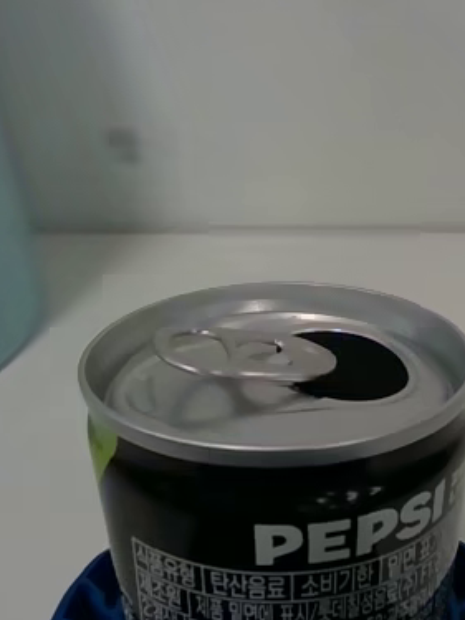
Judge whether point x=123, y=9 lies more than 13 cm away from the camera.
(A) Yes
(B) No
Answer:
A
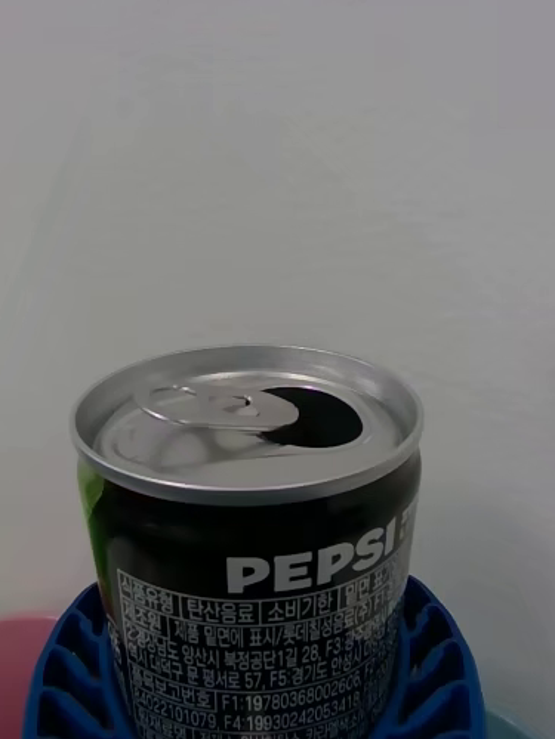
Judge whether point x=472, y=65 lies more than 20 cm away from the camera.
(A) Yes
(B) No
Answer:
B
